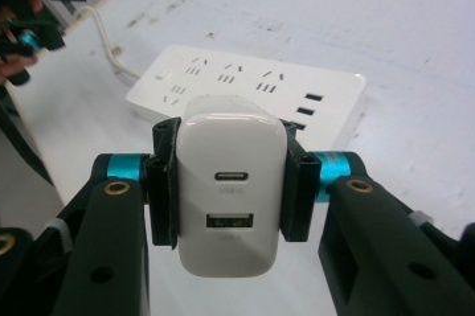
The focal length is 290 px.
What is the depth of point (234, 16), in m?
0.364
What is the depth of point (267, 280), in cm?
19.1
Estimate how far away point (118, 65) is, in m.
0.394
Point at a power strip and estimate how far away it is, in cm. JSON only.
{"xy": [310, 95], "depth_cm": 21.9}
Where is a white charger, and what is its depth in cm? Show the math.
Pixel: (230, 148)
Edge pixels: (179, 186), (282, 186)
Size in the image = 282 − 179 = 103 px
Actual size ≈ 3.3 cm
Depth = focal length × actual size ÷ size in the image = 290 × 3.3 ÷ 103 = 9.3 cm
